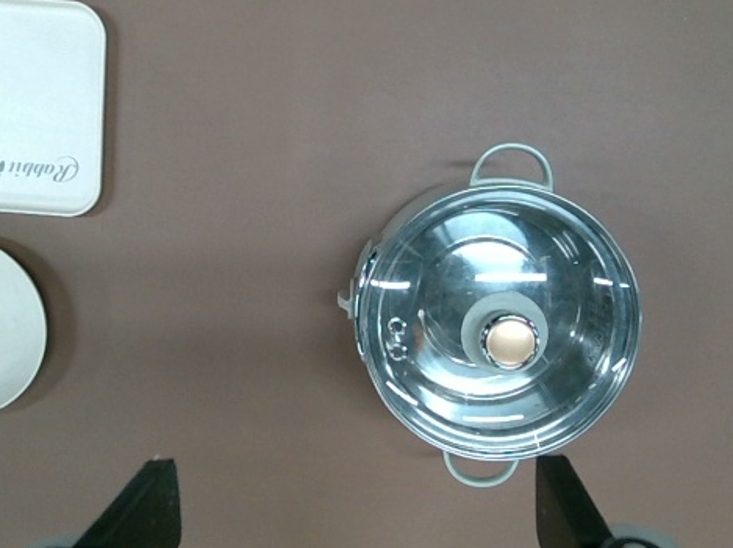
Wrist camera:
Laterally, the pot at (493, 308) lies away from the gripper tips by 0.090 metres to the right.
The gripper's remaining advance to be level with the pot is 0.319 metres.
